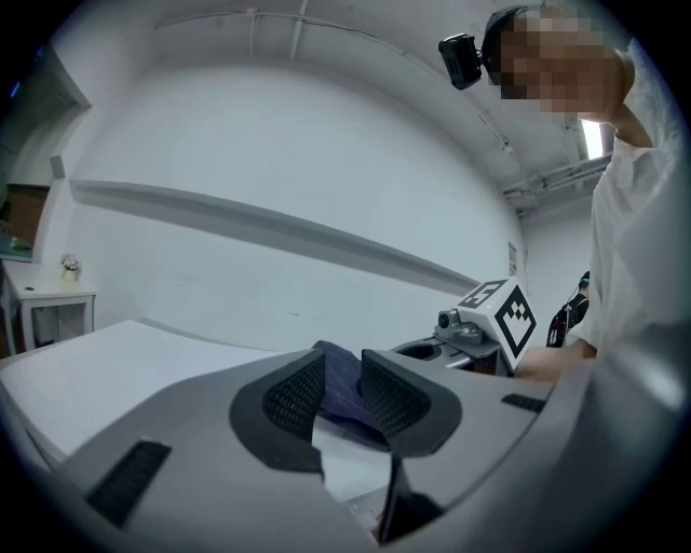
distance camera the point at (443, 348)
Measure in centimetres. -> 15.4 cm
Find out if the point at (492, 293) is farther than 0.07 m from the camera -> yes
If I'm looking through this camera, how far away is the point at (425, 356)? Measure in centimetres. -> 17.0 cm
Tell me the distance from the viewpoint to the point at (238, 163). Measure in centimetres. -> 68.5 cm
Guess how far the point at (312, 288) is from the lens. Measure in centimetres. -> 94.5 cm
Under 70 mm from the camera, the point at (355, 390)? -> no
